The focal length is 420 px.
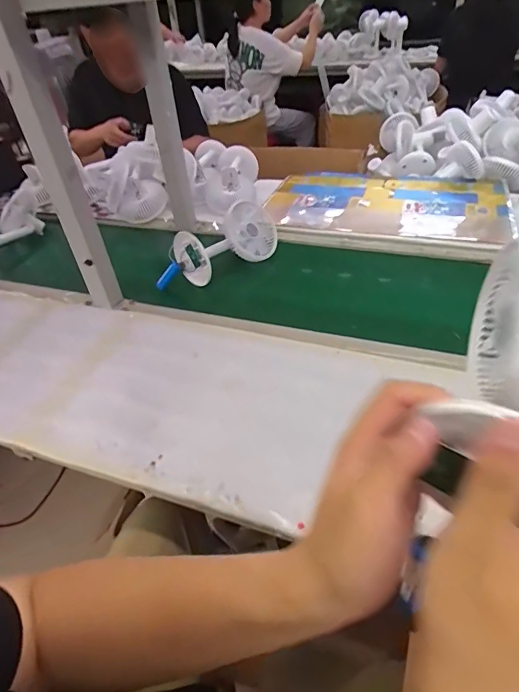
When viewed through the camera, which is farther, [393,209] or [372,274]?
[393,209]

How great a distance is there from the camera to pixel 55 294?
3.000 feet

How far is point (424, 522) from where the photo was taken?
0.21 m

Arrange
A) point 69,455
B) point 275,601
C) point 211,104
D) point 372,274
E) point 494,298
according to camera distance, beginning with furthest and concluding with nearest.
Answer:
1. point 211,104
2. point 372,274
3. point 69,455
4. point 494,298
5. point 275,601

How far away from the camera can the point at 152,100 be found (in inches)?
33.65

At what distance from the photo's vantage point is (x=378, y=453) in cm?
22.4

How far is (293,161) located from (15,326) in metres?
1.16

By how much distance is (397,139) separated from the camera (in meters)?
1.34

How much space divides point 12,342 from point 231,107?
72.91 inches

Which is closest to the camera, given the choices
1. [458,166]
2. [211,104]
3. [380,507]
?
[380,507]

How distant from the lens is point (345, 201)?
1076 millimetres

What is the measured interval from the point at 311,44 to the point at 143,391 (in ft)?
8.07

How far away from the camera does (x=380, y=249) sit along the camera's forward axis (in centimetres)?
91.6

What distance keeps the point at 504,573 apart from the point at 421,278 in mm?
744

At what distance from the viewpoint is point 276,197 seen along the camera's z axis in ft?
3.86

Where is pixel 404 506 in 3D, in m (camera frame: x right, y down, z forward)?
(0.073, 0.081, 0.212)

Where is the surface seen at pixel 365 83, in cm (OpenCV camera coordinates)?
(44.7, -110.4, 178.0)

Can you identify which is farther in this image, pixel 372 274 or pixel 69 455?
pixel 372 274

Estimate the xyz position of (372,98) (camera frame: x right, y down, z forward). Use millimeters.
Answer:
(466, -1022, 1742)

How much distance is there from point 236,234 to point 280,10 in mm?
1962

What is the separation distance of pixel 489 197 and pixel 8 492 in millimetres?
1747

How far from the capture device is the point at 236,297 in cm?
90.7

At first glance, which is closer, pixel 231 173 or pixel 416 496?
pixel 416 496
